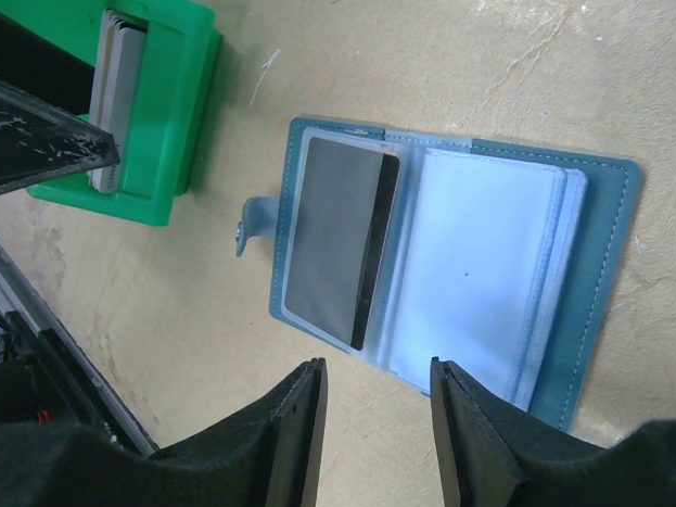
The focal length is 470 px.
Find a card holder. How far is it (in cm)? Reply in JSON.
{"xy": [448, 238], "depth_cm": 17.8}
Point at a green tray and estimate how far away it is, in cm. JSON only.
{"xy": [170, 98], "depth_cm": 24.4}
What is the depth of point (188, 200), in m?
0.30
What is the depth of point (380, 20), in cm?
20.2
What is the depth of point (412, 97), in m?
0.20
